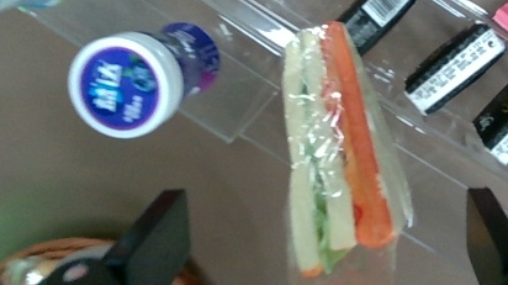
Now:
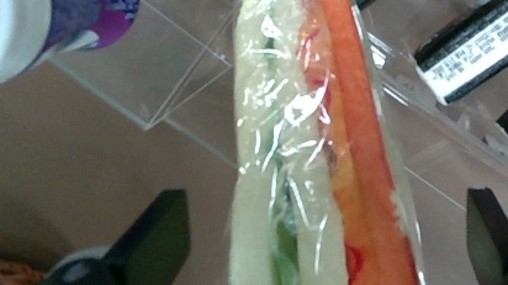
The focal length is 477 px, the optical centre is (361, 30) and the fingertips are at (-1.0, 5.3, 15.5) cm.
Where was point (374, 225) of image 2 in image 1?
[367, 193]
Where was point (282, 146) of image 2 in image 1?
[316, 151]
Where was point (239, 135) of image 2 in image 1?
[290, 146]
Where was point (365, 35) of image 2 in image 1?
[367, 72]
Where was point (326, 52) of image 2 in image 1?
[338, 93]
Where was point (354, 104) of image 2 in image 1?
[355, 125]
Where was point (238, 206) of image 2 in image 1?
[293, 187]
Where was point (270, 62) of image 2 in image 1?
[305, 102]
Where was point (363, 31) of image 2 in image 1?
[363, 73]
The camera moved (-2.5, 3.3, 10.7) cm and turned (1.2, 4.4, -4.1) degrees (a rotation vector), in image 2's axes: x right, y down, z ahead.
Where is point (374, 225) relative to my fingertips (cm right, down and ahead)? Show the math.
Match in image 1: (367, 193)
Lens distortion: small
Corrected for the turn = (367, 193) rotated by (-1.2, -4.4, 4.1) degrees = (318, 203)
Shift in x = 318 - 374 = -56 px
Pixels from centre = 318 - 361 = -43 px
Depth = (focal length · move right - pixels from centre · move ahead) / shift = (477 · (-2.5) - (-43) · 10.7) / (-56) = (-1192.5 - (-460.1)) / (-56) = -732.4 / (-56) = 13.1 cm
Right of the camera = (x - centre x) · depth / focal length = (374 - 361) · 13.1 / 477 = 0.4 cm
Down from the camera = (y - centre y) · depth / focal length = (225 - 30) · 13.1 / 477 = 5.4 cm
Offset = (right, down, depth) - fingertips = (0.4, 5.4, 13.1) - (-1.0, 5.3, 15.5) = (1.4, 0.1, -2.4) cm
Is that point where the fingertips would close? yes
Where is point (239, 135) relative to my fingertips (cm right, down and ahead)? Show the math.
Match in image 1: (290, 146)
Lens distortion: small
Corrected for the turn = (290, 146) rotated by (-1.2, -4.4, 4.1) degrees = (243, 152)
Shift in y = 152 - 135 = 17 px
Pixels from centre = 152 - 30 = 122 px
Depth = (focal length · move down - pixels from centre · move ahead) / shift = (477 · 3.3 - 122 · 10.7) / 17 = (1574.1 - 1305.4) / 17 = 268.7 / 17 = 15.8 cm
Right of the camera = (x - centre x) · depth / focal length = (239 - 361) · 15.8 / 477 = -4.0 cm
Down from the camera = (y - centre y) · depth / focal length = (135 - 30) · 15.8 / 477 = 3.5 cm
Offset = (right, down, depth) - fingertips = (-4.0, 3.5, 15.8) - (-1.0, 5.3, 15.5) = (-3.0, -1.8, 0.3) cm
Is that point where the fingertips would close? no
